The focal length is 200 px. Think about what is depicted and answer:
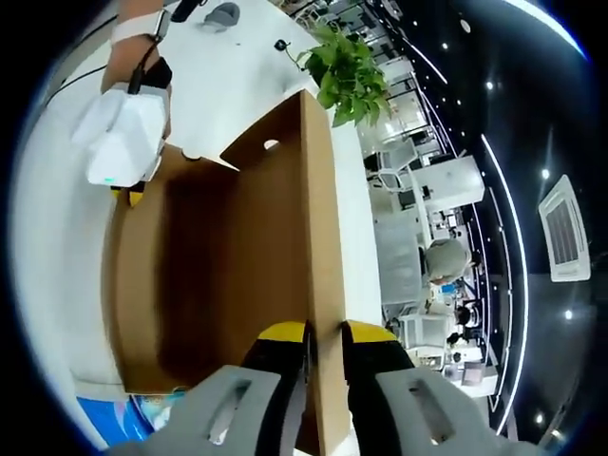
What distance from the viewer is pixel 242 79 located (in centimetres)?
42.1

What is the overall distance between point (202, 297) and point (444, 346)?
7.970ft

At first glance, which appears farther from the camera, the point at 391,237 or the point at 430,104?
the point at 430,104

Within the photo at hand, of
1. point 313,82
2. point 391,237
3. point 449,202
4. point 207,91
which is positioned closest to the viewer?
point 207,91

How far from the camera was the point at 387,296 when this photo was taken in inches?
38.83

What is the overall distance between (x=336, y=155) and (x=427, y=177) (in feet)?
14.680

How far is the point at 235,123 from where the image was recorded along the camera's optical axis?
0.387 meters

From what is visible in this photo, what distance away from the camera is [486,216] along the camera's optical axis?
356.0 centimetres

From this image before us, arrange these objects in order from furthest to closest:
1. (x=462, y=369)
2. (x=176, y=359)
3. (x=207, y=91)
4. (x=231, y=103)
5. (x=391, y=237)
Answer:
(x=462, y=369)
(x=391, y=237)
(x=231, y=103)
(x=207, y=91)
(x=176, y=359)

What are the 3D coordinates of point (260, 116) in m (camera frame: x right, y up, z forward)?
(-0.146, 0.306, 0.457)

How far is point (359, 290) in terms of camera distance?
2.245 ft

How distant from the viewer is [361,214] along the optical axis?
83.1cm

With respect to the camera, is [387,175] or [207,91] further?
[387,175]

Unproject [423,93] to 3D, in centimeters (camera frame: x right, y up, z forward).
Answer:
(309.5, 397.7, 415.3)

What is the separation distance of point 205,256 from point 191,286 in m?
0.052

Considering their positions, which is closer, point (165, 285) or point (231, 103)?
point (165, 285)

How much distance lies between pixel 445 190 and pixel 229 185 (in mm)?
4937

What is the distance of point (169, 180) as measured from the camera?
0.233m

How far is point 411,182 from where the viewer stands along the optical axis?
2.906 meters

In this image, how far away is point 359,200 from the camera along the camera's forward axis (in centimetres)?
84.6

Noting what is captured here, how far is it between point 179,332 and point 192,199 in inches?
8.08

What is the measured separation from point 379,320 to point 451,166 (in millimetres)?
4751

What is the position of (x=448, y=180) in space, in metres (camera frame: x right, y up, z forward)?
(3.157, 1.221, 3.903)

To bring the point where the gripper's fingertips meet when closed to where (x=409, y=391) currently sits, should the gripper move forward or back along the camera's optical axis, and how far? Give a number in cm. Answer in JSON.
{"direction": "back", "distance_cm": 8.4}

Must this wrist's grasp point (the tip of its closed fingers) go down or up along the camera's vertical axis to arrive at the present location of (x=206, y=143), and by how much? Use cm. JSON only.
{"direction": "up", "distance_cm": 22.7}

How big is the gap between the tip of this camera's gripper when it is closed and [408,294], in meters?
0.966

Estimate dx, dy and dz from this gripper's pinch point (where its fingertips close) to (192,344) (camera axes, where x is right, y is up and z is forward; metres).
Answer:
(-0.192, -0.110, 0.090)
